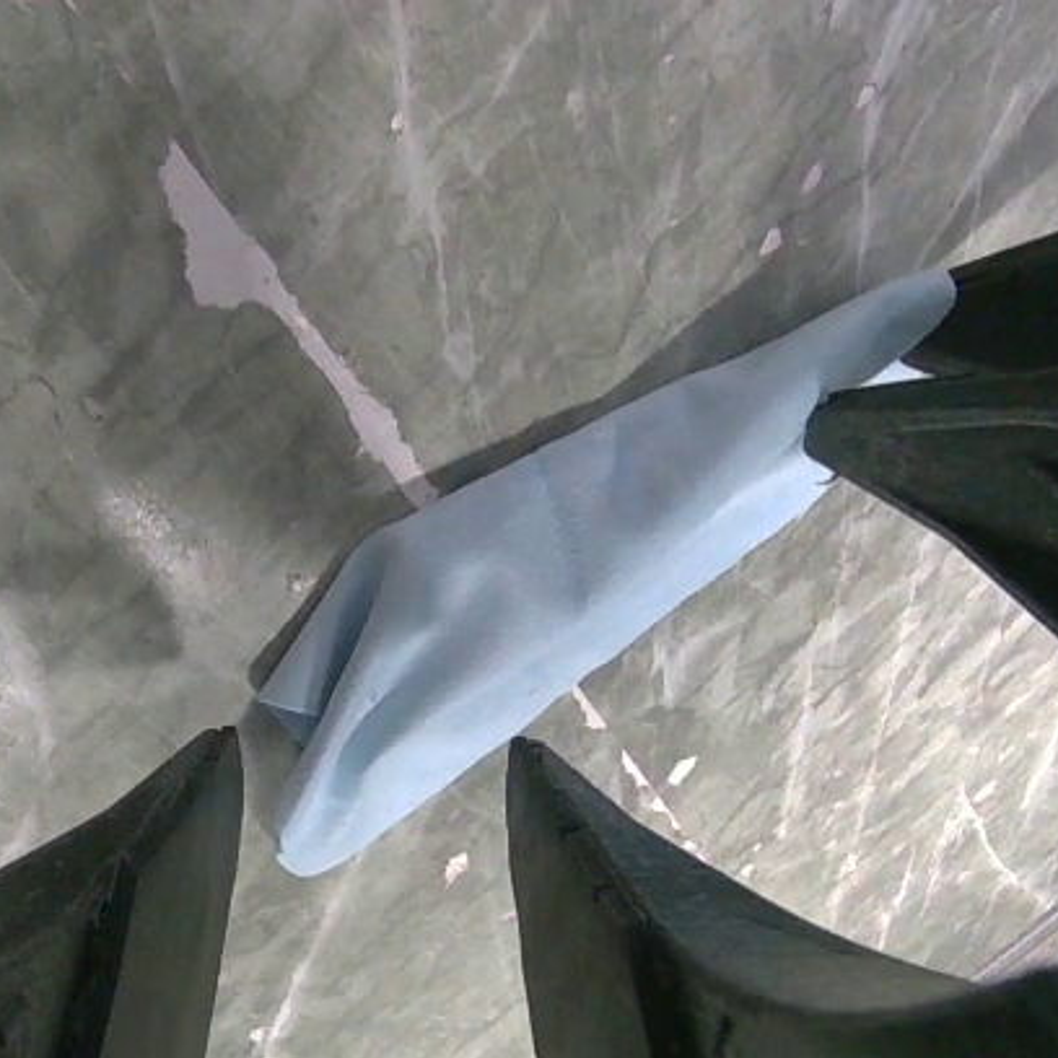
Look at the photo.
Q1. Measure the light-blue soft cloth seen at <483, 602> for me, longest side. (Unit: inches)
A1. 5.1

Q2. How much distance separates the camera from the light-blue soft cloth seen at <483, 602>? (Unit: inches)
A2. 6.3

